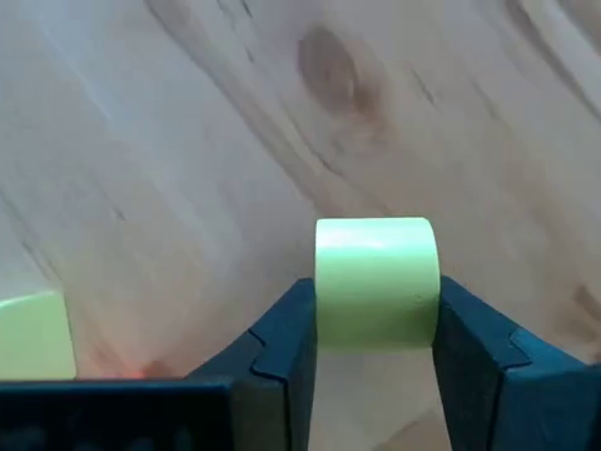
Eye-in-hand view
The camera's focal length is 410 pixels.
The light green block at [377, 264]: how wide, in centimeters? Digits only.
2.8
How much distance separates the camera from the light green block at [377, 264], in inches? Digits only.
3.7
